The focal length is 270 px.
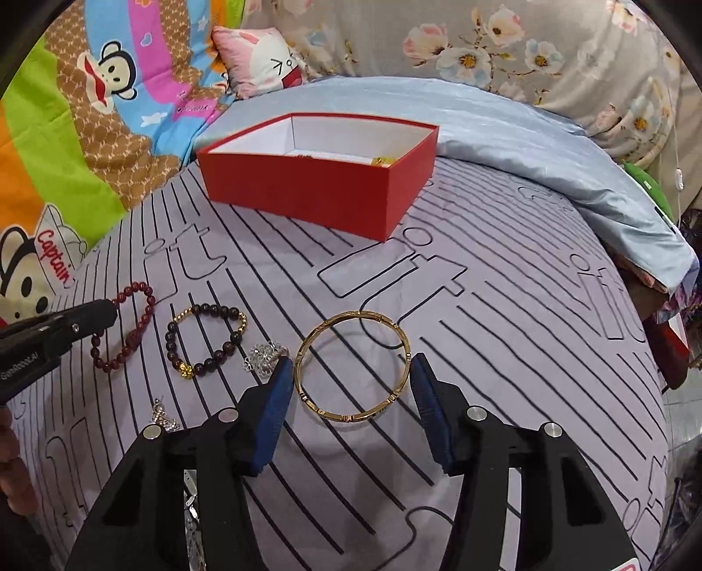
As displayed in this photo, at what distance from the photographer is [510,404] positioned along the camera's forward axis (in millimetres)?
128

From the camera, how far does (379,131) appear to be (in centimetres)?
31.5

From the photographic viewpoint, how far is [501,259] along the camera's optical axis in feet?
0.676

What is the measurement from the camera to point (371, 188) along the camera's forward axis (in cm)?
18.7

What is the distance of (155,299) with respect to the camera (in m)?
0.183

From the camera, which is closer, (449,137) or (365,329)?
(365,329)

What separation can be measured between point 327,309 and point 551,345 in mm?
158

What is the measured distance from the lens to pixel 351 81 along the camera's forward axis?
0.801 m

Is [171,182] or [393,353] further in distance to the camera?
[171,182]

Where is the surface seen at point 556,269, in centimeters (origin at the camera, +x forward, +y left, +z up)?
(19.6, -18.6, 2.3)

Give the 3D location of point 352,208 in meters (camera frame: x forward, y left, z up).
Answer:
(0.208, 0.000, 0.068)

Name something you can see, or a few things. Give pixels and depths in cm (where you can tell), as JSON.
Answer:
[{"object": "light blue quilt", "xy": [526, 146], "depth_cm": 37.6}, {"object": "brown-and-gold bead bracelet", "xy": [205, 338]}, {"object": "open red box", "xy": [316, 185], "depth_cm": 20.5}, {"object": "gold bangle", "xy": [352, 366]}, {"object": "pink pillow", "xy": [259, 61]}, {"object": "small silver charm", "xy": [263, 358], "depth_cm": 15.3}]

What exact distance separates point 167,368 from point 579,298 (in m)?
0.323

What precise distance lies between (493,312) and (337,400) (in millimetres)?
119

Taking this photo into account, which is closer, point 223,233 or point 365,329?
point 365,329

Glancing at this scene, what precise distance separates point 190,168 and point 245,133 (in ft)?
0.572

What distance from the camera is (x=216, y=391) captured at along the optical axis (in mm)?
139

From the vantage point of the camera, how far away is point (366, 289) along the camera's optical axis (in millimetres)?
187
